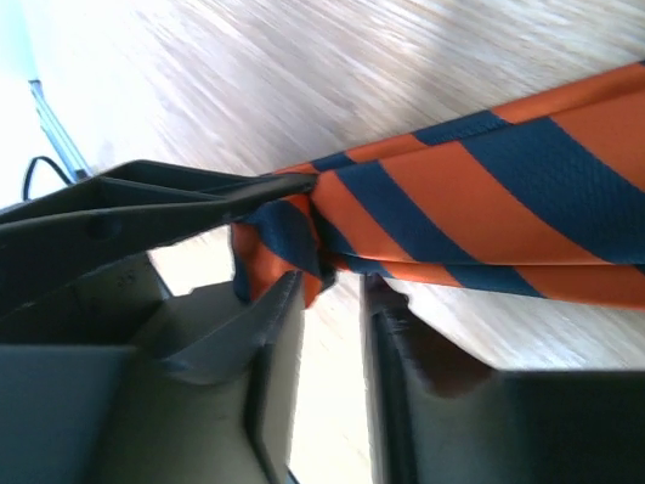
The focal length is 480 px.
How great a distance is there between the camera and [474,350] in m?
0.153

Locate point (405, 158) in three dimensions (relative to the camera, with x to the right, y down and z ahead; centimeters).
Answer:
(2.4, -2.4, 13.4)

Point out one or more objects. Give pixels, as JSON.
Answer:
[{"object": "tie", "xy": [533, 174]}]

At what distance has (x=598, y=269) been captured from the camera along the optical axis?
10.0cm

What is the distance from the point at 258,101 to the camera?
0.205m

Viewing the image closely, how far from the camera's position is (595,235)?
0.311ft

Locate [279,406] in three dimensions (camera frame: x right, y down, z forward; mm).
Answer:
(-7, 28, 84)

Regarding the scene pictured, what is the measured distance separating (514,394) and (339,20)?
0.465 ft

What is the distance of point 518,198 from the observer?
0.348 feet

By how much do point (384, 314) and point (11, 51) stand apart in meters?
0.739

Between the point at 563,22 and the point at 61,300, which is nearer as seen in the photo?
the point at 563,22

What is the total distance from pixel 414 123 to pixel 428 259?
40mm

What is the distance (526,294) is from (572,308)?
0.013 metres

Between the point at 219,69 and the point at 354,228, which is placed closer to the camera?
the point at 354,228

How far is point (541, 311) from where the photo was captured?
127 millimetres

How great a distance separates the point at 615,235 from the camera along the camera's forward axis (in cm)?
9.2

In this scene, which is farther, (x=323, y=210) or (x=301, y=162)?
(x=301, y=162)

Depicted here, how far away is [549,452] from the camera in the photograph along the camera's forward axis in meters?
0.030
